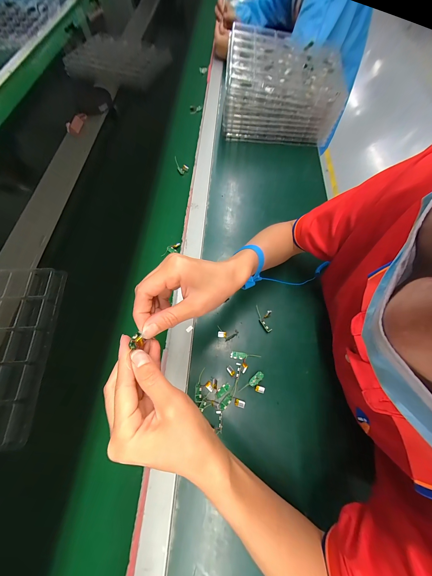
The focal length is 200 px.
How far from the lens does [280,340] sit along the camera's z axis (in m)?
0.374

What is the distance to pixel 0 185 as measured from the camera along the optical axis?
2.988 ft

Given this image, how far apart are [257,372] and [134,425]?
23.5 centimetres

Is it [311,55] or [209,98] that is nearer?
[311,55]

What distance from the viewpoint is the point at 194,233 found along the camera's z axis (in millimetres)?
460

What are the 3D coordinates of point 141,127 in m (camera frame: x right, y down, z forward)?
(-0.251, -0.541, 0.692)

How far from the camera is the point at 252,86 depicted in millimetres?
479

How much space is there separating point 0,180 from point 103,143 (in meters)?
0.659

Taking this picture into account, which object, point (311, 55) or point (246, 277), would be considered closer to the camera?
point (246, 277)

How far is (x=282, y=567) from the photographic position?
0.627 feet

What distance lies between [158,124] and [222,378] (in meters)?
0.810

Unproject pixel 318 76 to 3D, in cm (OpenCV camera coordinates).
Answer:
(25.1, -51.7, 50.1)

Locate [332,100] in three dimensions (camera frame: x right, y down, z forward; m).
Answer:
(0.280, -0.451, 0.493)

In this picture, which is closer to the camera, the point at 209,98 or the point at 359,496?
the point at 359,496

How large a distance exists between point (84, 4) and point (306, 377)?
1.775m

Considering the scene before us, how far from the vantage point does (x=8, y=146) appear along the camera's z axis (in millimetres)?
853

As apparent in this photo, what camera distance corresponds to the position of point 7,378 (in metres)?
0.329

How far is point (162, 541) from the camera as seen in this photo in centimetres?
26.8

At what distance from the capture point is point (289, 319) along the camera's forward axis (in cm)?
39.2

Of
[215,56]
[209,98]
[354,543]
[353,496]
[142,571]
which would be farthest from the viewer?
[215,56]

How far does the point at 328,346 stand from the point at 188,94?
0.850m

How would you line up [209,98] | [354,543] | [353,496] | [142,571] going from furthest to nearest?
[209,98] > [353,496] > [142,571] > [354,543]

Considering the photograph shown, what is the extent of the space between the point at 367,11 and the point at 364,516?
3.553 ft
